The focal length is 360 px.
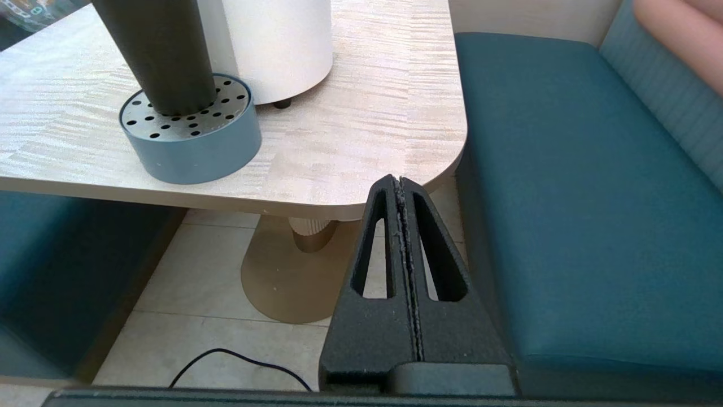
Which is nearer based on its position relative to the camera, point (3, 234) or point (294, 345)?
point (3, 234)

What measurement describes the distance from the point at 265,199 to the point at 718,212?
867mm

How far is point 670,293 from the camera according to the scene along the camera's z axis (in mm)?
581

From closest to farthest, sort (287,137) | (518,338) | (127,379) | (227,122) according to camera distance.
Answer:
(227,122) → (287,137) → (518,338) → (127,379)

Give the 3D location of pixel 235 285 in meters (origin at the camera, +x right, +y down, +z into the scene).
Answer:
(-0.381, 0.246, 1.087)

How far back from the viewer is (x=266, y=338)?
3.194 ft

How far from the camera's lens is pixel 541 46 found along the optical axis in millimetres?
1199

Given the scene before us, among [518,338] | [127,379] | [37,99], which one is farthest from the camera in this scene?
[127,379]

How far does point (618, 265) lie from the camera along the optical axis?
24.26 inches

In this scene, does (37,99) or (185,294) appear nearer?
(37,99)

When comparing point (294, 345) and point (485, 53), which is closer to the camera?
point (294, 345)

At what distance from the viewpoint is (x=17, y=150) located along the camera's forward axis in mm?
391

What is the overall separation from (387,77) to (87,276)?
32.08 inches

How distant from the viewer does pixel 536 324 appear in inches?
21.98

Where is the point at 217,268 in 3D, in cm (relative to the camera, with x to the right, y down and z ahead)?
(-45.3, 20.3, 112.8)

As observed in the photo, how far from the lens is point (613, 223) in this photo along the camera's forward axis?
2.227 ft

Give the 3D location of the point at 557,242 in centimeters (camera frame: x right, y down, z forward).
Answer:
(35.4, 7.1, 65.2)

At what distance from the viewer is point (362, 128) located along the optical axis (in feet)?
1.328

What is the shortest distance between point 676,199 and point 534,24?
850 mm

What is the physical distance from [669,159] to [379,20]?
719 mm

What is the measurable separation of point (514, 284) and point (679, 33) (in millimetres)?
791

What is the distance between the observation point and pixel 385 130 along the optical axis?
401 mm

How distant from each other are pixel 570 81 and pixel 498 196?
0.544 m
